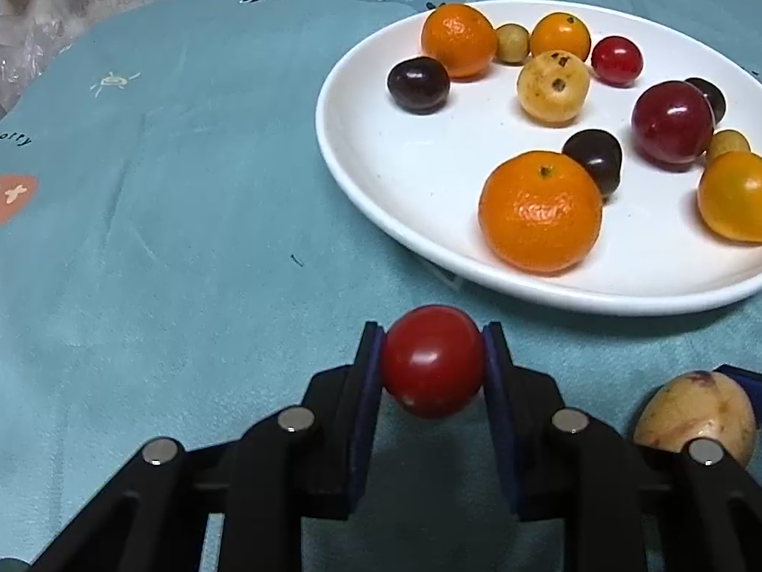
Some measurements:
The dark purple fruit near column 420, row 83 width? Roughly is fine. Roughly 0.03 m.
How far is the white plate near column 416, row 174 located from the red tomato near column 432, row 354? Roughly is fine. Roughly 0.11 m.
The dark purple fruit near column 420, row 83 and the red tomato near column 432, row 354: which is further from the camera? The dark purple fruit.
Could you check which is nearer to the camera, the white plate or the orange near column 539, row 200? The orange.
